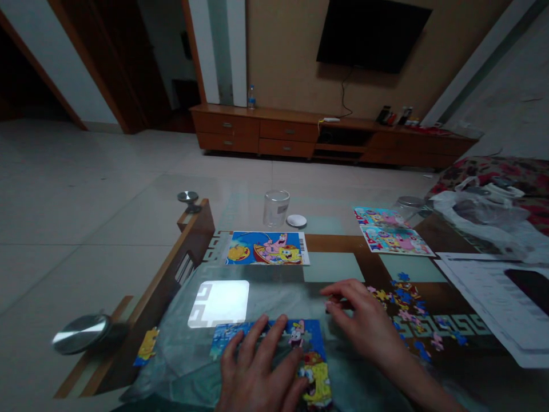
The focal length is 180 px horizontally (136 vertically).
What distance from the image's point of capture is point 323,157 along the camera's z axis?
1.594 meters

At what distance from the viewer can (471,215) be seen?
0.480 meters

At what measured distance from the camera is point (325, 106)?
148.9cm

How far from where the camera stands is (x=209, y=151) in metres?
1.622

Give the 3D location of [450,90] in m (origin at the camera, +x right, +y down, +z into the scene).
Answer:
(1.493, -1.300, 1.371)

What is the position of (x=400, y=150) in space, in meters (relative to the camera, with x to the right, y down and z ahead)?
(1.148, -0.665, 1.518)

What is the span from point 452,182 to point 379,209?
2.522 feet

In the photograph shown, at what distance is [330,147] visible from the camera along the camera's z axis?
59.80 inches

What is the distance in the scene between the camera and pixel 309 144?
1498mm

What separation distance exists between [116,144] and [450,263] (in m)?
2.400

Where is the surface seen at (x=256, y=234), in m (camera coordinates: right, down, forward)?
(-0.040, 0.087, 0.415)

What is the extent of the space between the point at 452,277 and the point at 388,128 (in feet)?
5.923

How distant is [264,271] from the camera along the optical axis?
17.45 inches

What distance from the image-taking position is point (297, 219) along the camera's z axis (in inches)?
17.80

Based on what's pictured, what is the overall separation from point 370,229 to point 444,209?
29.2 cm

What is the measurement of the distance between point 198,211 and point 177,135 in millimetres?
1910

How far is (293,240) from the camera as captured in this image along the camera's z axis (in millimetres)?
404
